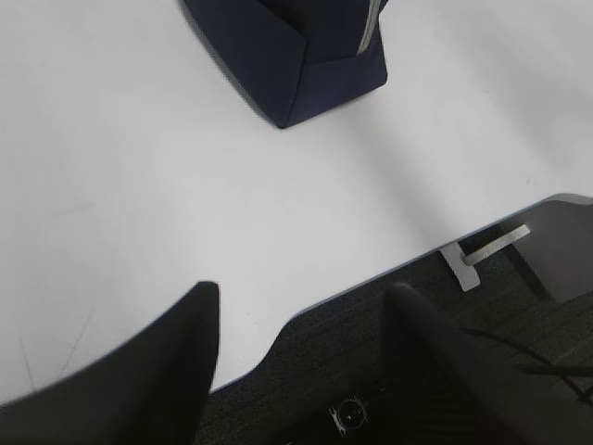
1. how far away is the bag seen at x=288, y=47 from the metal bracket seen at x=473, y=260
1.048 meters
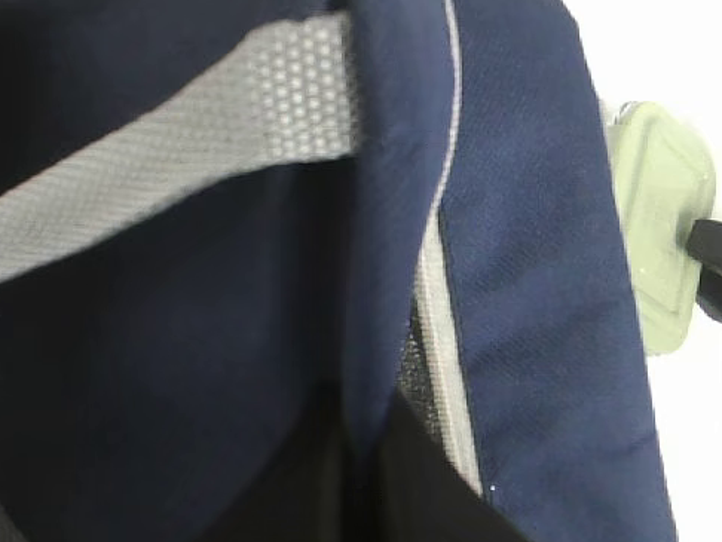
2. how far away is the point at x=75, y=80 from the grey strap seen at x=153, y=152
0.029 meters
